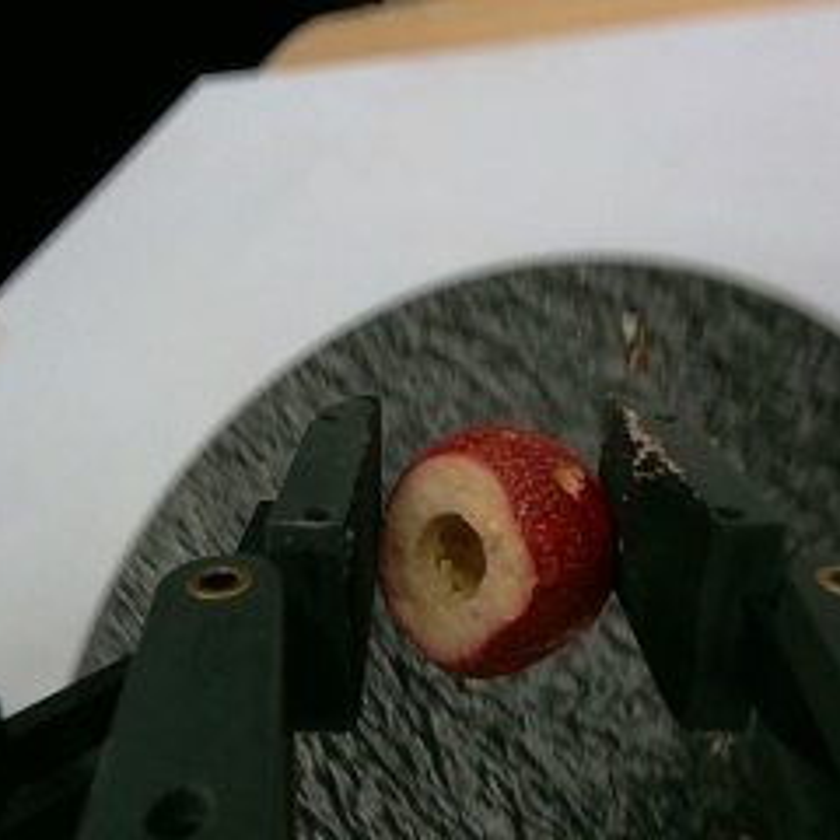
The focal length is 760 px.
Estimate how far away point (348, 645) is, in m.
0.077
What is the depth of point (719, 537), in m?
0.072
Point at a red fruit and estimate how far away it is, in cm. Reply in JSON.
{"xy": [495, 547], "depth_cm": 8.8}
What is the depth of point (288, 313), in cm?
30.2
